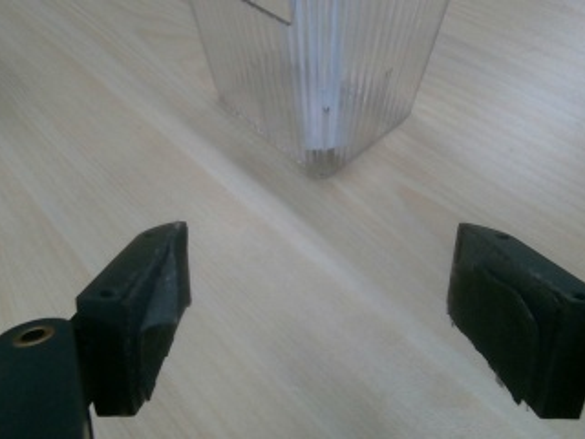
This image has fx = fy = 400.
Q1. Which is closest to the camera between the point at <8, 191> and the box seen at <320, 74>?
A1. the box seen at <320, 74>

Q2. What's the z-distance of the point at <136, 50> from the camera? Measure in mm.
A2. roughly 291 mm

Q3. Can you estimate how far the point at <496, 86> is from the box seen at <320, 74>? Measure in mm.
A3. roughly 155 mm

